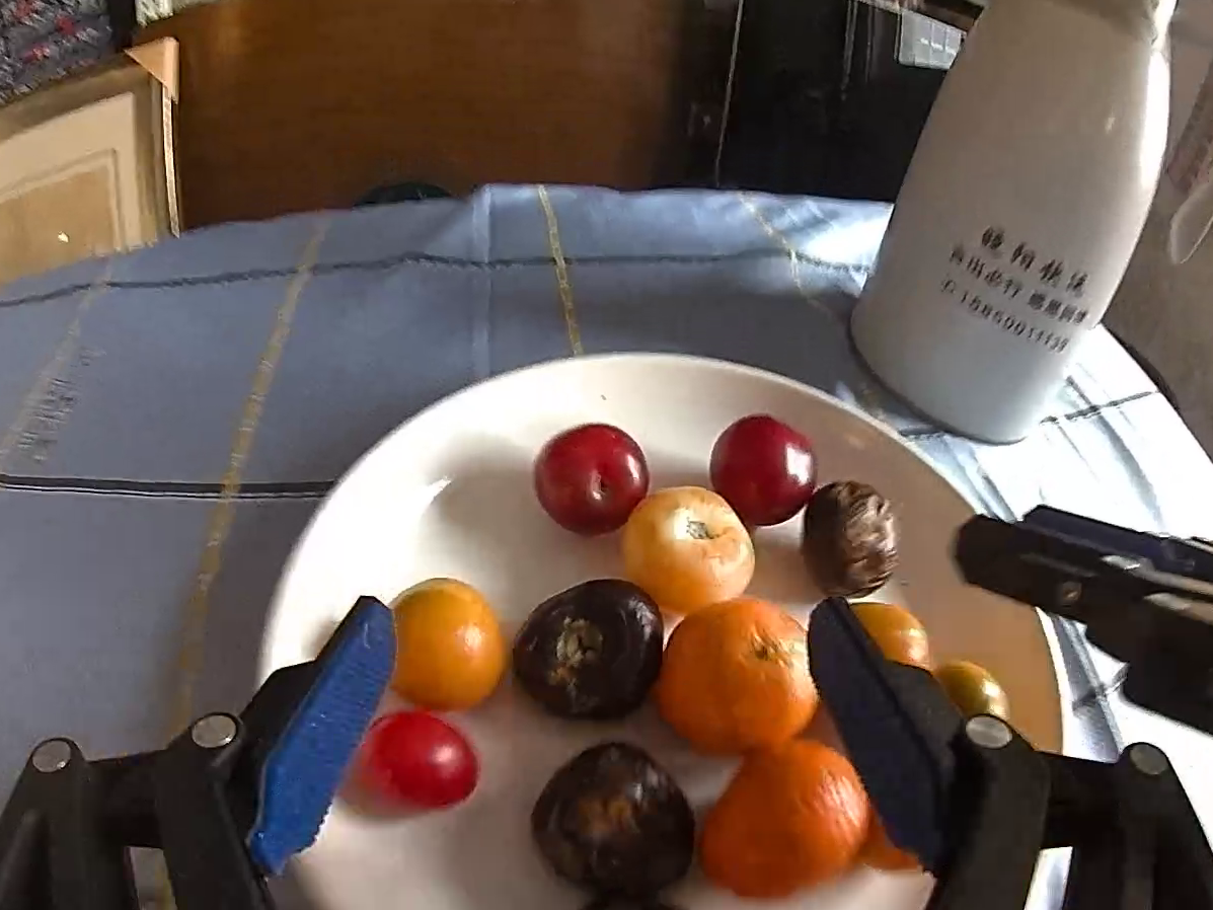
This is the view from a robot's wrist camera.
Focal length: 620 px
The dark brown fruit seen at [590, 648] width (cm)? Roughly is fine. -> roughly 4cm
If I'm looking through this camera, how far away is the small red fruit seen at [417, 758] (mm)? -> roughly 135mm
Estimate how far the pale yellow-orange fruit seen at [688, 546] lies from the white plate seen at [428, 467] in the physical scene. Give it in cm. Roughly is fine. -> roughly 9cm
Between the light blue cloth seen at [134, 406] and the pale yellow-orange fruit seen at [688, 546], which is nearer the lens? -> the pale yellow-orange fruit
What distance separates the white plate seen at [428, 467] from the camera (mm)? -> roughly 211mm
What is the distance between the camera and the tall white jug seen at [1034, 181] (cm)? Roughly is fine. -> roughly 21cm
